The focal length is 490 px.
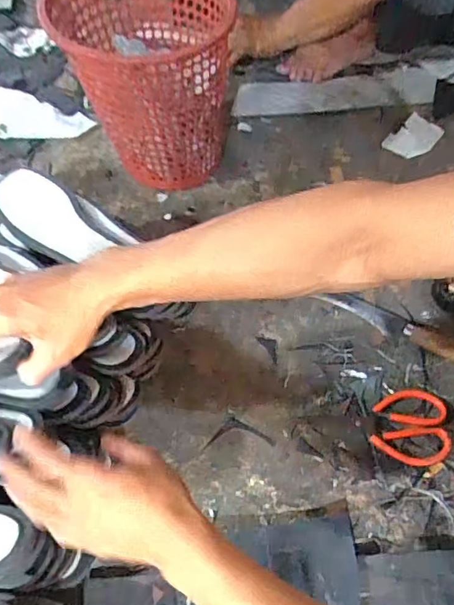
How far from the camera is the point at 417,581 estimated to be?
485 millimetres

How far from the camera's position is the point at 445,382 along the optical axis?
2.122ft

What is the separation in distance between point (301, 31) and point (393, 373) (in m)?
0.708

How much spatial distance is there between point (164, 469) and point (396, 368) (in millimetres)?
415

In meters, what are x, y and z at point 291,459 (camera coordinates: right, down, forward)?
(0.084, 0.208, 0.604)

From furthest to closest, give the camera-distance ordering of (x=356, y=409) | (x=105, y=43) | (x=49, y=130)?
1. (x=49, y=130)
2. (x=105, y=43)
3. (x=356, y=409)

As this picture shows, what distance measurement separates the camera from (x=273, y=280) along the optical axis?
0.404 m

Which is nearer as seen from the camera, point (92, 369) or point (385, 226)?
point (385, 226)

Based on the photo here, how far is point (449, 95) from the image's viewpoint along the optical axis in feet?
3.333

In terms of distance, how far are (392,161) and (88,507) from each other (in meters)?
0.844

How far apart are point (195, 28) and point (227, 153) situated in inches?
7.70

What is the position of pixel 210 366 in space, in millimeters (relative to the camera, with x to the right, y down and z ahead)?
(-20, 98, 702)

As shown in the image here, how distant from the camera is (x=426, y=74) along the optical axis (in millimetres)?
1084

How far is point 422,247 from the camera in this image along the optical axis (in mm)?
324

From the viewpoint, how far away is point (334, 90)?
1.058 metres

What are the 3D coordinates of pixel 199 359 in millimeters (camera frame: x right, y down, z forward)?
(-35, 89, 711)

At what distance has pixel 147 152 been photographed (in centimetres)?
87.2

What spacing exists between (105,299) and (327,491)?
355 millimetres

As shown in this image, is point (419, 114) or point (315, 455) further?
point (419, 114)

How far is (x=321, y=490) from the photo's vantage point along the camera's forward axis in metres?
0.577

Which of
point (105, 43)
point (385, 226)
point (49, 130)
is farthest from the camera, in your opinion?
point (49, 130)

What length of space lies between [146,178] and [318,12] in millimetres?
443

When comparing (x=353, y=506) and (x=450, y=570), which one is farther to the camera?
(x=353, y=506)
